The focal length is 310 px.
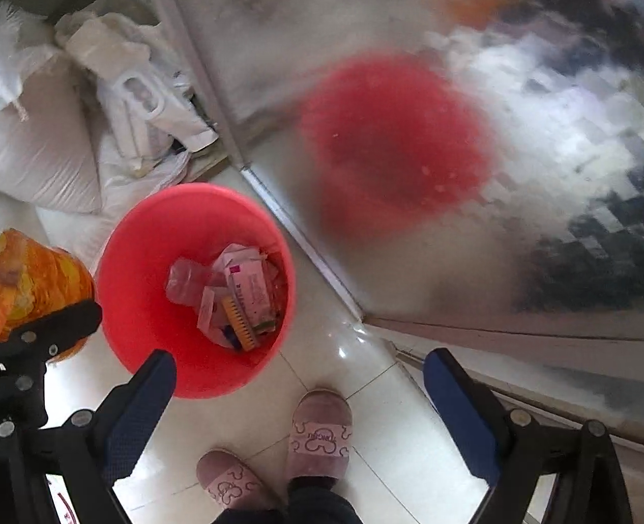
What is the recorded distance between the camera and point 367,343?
52.1 centimetres

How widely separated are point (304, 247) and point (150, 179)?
0.818 ft

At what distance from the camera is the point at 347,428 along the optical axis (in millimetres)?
457

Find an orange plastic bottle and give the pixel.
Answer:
(29,285)

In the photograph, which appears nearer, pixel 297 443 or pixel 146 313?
pixel 146 313

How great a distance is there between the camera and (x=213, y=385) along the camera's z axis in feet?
0.894

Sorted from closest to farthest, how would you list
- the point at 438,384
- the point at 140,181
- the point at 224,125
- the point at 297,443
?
the point at 438,384
the point at 224,125
the point at 140,181
the point at 297,443

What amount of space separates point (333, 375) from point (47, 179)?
540 mm

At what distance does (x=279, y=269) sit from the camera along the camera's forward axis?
47.7 cm

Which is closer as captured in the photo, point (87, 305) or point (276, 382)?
point (87, 305)

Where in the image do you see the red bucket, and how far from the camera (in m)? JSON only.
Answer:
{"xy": [136, 324], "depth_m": 0.313}

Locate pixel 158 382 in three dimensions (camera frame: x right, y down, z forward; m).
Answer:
(-0.053, 0.039, 0.085)

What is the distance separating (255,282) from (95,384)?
0.436 meters

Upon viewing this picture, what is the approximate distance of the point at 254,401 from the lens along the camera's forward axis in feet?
1.638

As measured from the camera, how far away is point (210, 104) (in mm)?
281

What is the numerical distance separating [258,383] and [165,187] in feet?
1.181

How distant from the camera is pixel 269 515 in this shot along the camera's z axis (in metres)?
0.382

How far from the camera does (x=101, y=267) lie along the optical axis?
0.261m

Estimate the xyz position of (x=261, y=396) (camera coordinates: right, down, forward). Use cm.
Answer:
(-10.4, 23.9, 50.1)
